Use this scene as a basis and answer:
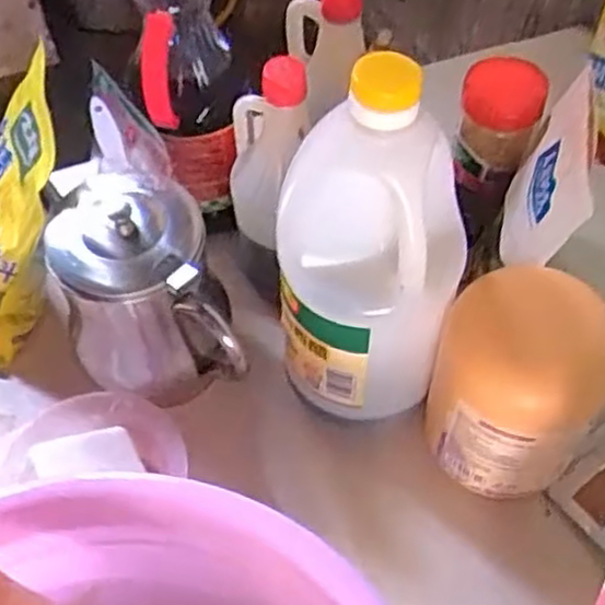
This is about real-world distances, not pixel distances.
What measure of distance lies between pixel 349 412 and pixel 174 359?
0.434 ft

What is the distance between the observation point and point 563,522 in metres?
0.561

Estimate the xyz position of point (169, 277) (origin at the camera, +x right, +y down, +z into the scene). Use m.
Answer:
(-0.084, -0.016, 0.504)

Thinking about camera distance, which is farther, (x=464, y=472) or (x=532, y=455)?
(x=464, y=472)

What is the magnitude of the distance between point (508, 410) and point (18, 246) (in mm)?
343

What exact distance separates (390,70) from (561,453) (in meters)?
0.266

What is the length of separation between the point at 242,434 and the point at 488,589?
0.207 m

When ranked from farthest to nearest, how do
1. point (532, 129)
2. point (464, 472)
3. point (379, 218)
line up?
1. point (532, 129)
2. point (464, 472)
3. point (379, 218)

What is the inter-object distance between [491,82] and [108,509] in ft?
1.298

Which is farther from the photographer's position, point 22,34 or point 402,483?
point 22,34

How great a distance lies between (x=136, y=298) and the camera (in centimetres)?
50.5

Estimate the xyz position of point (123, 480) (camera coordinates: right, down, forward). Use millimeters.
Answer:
(-95, 95, 424)

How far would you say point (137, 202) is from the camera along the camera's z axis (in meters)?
0.534

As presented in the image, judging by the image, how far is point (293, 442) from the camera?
0.590 metres

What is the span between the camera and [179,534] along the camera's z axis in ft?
1.442

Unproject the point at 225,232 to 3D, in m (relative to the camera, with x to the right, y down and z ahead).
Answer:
(-0.068, -0.062, 0.705)

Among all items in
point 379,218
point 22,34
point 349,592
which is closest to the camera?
point 349,592

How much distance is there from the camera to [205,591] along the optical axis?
1.530 feet

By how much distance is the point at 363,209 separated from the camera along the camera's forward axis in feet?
1.448

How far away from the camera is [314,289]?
48.6 cm

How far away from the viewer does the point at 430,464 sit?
0.570m

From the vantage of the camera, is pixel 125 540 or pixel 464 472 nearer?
pixel 125 540

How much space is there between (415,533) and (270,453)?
119 millimetres
